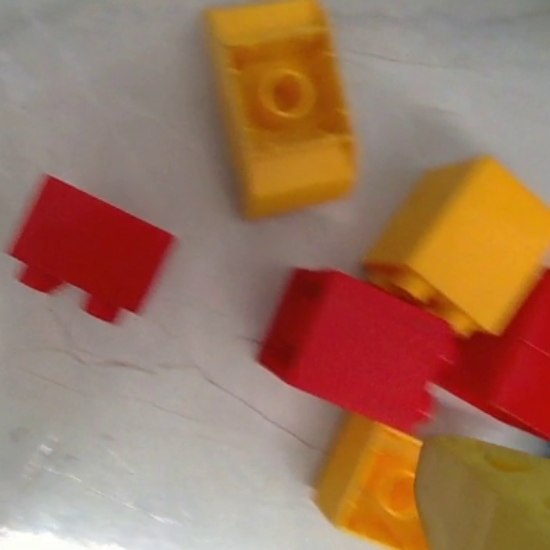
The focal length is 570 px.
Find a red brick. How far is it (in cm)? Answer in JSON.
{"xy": [357, 345], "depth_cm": 14.7}
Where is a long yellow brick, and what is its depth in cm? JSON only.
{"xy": [284, 102], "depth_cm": 16.1}
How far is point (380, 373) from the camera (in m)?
0.15
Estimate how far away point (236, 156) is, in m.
0.17
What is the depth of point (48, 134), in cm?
16.8
